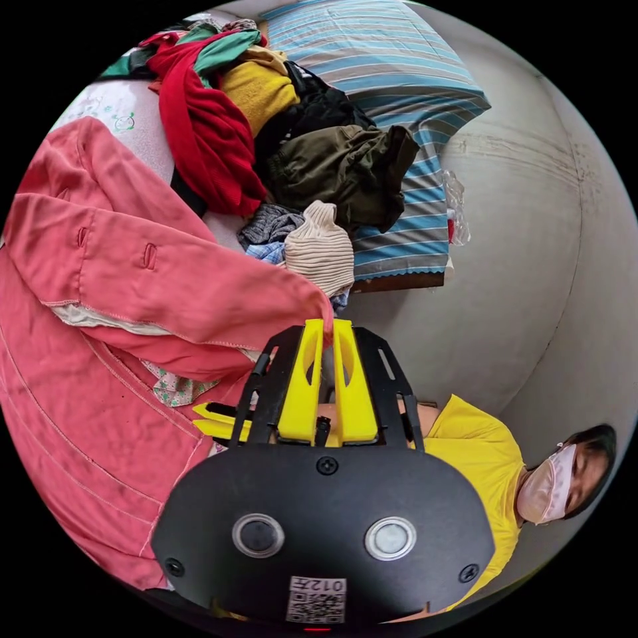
Is the point at (380, 301) less than 4000 mm from the camera?
=> yes
I'd like to know the distance between the point at (380, 301) and the point at (343, 198).
=> 1260 mm
Relative to the camera, is the point at (361, 482) nearer than the point at (456, 318)?
=> yes
dist the point at (456, 318) to the point at (377, 474)?
=> 1990 mm
Which one is more distant from the lens: the point at (343, 198) or the point at (373, 261)?
=> the point at (373, 261)
For this image, is the point at (377, 474) less than 30 mm away from the camera?
=> no
For this image, determine the depth of the point at (379, 399).
=> 73 mm
